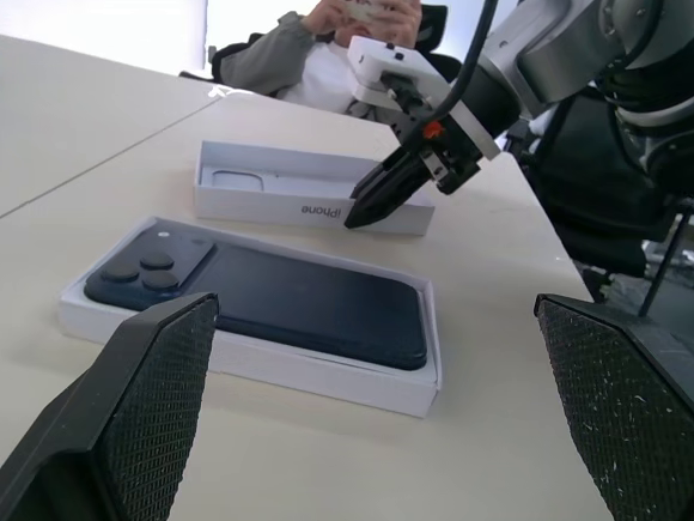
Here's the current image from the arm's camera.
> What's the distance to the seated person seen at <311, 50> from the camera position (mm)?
936 mm, roughly.
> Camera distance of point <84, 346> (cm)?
Point <84, 346> sits about 20.6 cm away.
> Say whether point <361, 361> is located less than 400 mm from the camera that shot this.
Yes
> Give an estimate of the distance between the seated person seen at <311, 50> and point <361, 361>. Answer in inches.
It's about 34.0 in.
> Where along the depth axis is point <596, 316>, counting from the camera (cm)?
8.2 cm.
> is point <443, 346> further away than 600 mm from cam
No
